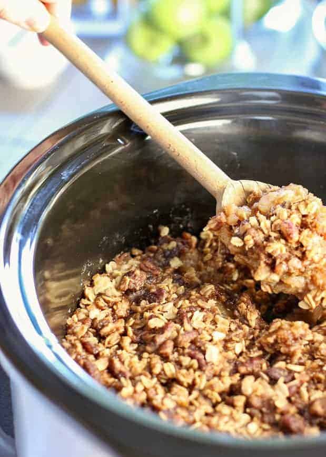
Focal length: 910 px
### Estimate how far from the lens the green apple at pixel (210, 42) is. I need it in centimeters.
108.8 cm

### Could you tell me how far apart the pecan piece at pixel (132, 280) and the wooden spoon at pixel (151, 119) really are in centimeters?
12.6 cm

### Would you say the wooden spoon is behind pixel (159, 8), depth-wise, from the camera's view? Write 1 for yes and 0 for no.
0

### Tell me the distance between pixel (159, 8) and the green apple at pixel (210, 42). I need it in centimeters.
7.3 cm

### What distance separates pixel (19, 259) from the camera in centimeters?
62.0 cm

